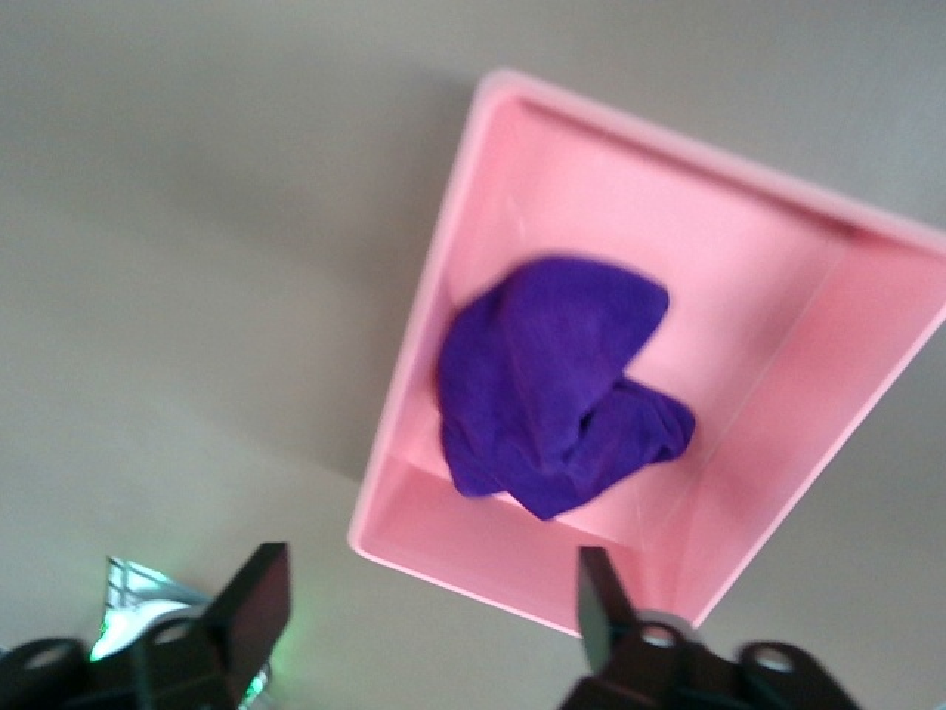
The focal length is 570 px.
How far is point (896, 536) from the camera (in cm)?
44.2
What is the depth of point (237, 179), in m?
0.403
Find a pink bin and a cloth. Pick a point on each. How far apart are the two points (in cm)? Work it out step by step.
Pink bin: at (809, 295), depth ≈ 37.4 cm
Cloth: at (547, 422), depth ≈ 38.1 cm
Gap across the image ≈ 19.1 cm
Depth gap = 38.1 - 37.4 = 0.7 cm
Straight-line distance = √(gap across the image² + depth gap²) = √(19.1² + 0.7²) = 19.1 cm
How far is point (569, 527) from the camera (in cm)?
48.7
